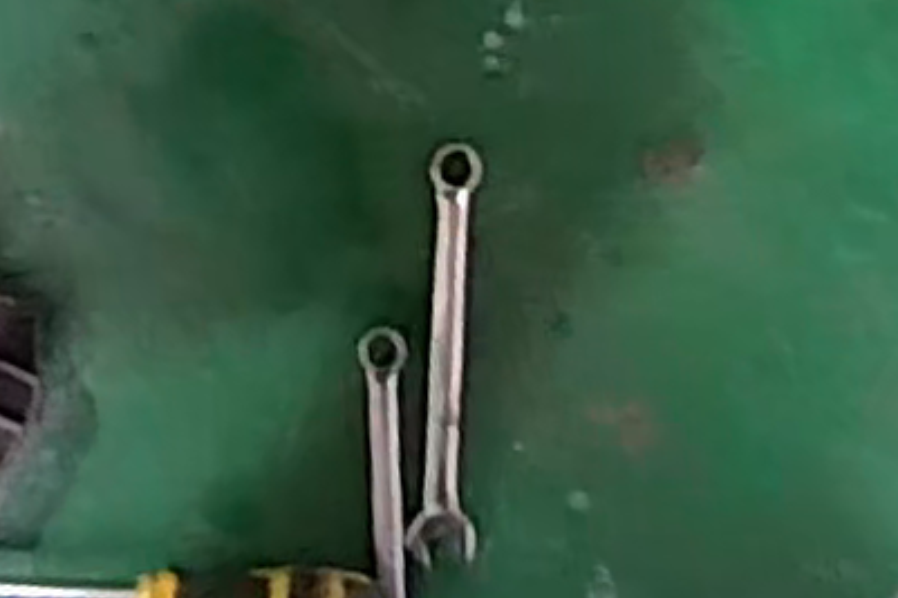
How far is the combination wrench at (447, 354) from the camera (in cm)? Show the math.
Opposite edges: (450, 143), (442, 551)
Actual size parallel to the image plane ~ 17.7 cm
Size in the image = sqrt((450 - 442)**2 + (551 - 143)**2) = 408 px
Focal length ~ 1640 px
Distance = focal length * actual size / size in the image = 1640 * 17.7 / 408 = 71.1 cm
